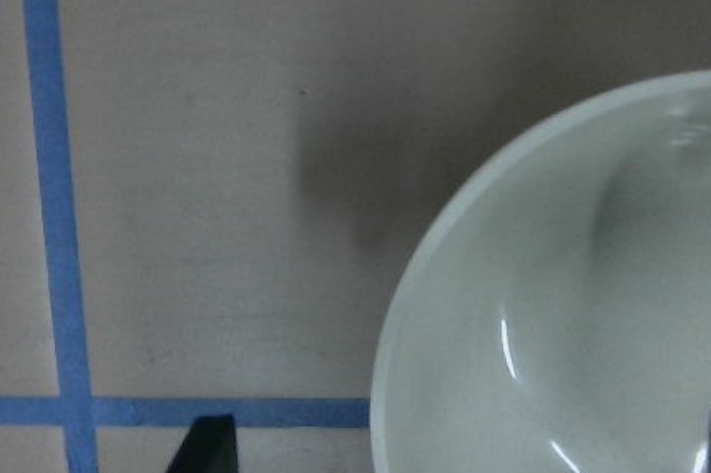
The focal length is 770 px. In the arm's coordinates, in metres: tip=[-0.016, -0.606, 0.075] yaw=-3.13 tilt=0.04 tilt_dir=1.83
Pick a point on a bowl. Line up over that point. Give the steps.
Bowl: at (700, 241)
Going straight down, the gripper lands at: (448, 307)
Gap right in the picture ≈ 0.073 m
Gap up in the picture ≈ 0.020 m
Picture right, in the arm's axes = (cos(yaw), sin(yaw)) = (cos(-3.13), sin(-3.13)) = (-1.000, -0.012)
Picture up, in the arm's axes = (-sin(yaw), cos(yaw)) = (0.012, -1.000)
Move = gap right · picture right + gap up · picture up = 0.073 · (-1.000, -0.012) + 0.020 · (0.012, -1.000) = (-0.073, -0.021) m
Target = tip + move = (-0.016, -0.606) + (-0.073, -0.021) = (-0.089, -0.627) m
Length of the move = √((-0.073)² + (-0.021)²) = 0.076 m
Lined up before the move (within 0.02 m)? 0.076 ≥ 0.02, so no
